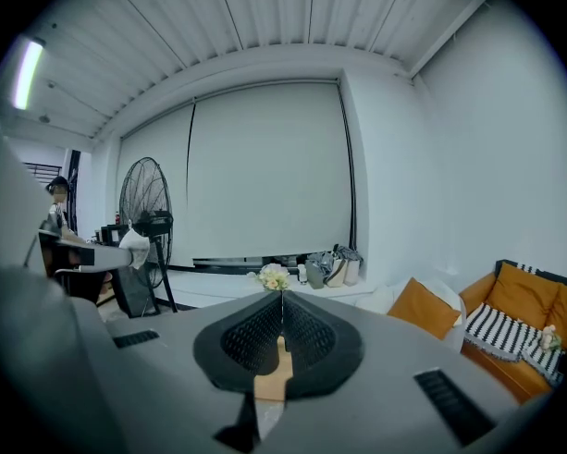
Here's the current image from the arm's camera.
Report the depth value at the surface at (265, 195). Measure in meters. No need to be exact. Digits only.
1.16
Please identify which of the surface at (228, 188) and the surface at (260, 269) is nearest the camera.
surface at (228, 188)
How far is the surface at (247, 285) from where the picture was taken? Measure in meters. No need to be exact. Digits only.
1.14
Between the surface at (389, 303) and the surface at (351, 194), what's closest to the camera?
surface at (389, 303)
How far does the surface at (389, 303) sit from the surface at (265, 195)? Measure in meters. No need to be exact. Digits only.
1.31
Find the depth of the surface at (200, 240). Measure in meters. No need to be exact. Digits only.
1.21
